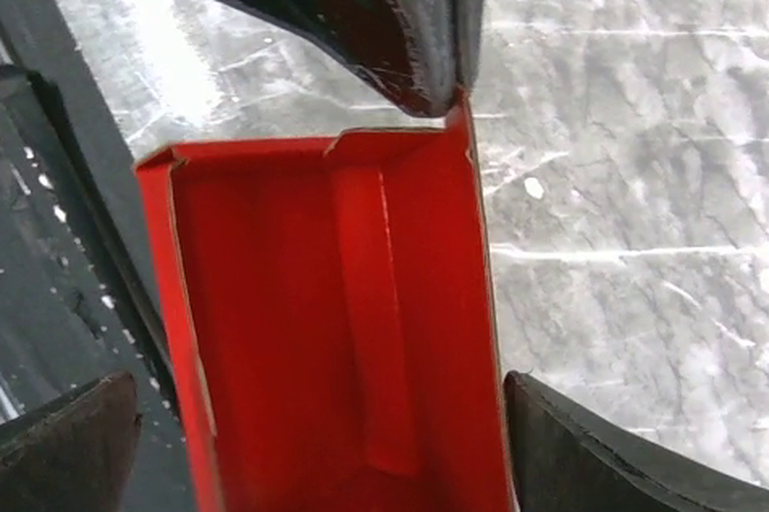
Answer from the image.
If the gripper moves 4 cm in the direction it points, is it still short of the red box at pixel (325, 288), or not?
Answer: yep
